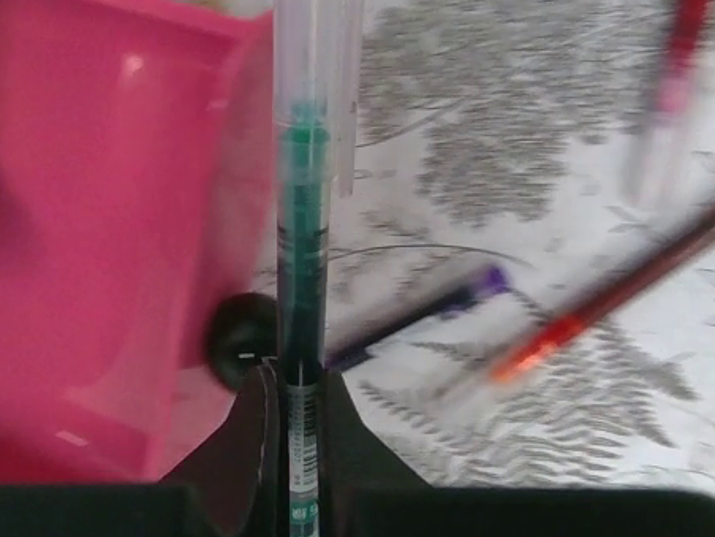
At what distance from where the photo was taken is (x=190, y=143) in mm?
198

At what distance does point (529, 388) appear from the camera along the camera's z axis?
254mm

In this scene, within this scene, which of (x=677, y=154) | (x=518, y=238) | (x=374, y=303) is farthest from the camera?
(x=374, y=303)

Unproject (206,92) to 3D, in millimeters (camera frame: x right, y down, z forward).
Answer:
(-43, -50, 193)

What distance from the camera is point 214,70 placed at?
19.0 cm

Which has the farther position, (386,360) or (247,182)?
(386,360)

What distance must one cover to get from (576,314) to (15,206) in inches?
7.73

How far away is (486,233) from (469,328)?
3.6 centimetres

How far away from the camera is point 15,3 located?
199 millimetres

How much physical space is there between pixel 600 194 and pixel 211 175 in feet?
0.442

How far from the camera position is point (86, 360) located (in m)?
0.233

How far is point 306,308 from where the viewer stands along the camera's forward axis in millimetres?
137

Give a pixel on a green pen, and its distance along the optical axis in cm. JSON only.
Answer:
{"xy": [302, 203], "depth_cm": 12.8}

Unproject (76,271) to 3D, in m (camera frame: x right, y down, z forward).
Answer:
(-0.096, 0.001, 0.226)

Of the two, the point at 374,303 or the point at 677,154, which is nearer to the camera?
the point at 677,154

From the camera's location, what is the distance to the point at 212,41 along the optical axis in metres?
0.183

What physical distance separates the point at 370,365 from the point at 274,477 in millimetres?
194

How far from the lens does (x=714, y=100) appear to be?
215 millimetres
